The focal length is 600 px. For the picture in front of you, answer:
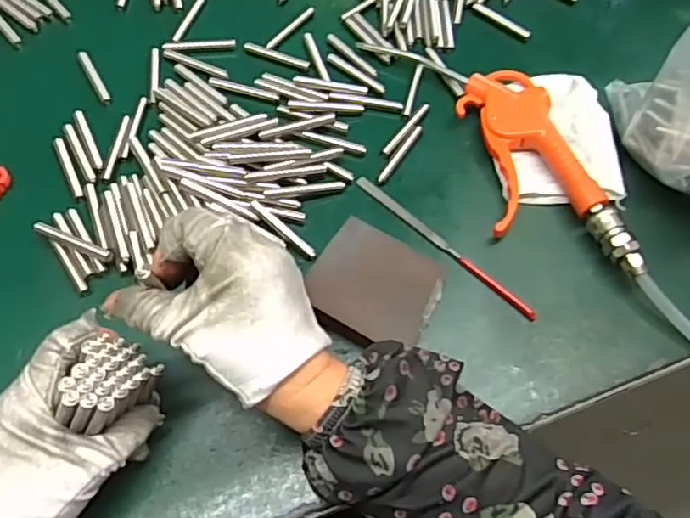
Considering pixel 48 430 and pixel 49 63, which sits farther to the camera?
pixel 49 63

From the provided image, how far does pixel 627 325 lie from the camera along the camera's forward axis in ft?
1.292

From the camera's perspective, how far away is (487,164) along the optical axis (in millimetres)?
457

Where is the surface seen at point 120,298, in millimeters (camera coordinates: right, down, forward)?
(-112, 20, 314)

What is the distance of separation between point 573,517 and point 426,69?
1.171 ft

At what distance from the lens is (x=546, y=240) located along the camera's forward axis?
0.419 meters

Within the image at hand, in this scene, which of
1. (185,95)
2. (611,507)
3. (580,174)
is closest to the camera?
(611,507)

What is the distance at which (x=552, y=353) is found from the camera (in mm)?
383

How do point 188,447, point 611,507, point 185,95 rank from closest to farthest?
point 611,507
point 188,447
point 185,95

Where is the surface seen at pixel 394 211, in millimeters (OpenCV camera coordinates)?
(36, -34, 435)

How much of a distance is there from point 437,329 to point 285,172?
0.159m

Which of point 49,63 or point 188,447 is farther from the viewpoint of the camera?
point 49,63

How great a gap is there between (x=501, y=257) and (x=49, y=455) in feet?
0.973

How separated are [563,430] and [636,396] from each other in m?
0.238

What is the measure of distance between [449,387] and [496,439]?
0.120 ft

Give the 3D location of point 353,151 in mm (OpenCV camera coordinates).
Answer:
(7, -82, 461)

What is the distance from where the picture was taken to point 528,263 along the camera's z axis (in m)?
0.417

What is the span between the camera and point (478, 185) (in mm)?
449

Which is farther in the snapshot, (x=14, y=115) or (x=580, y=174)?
(x=14, y=115)

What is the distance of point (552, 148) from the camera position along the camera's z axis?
432mm

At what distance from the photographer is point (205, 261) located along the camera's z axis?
0.301 meters

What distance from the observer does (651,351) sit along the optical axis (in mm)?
385

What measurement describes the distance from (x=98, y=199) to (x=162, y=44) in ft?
0.511
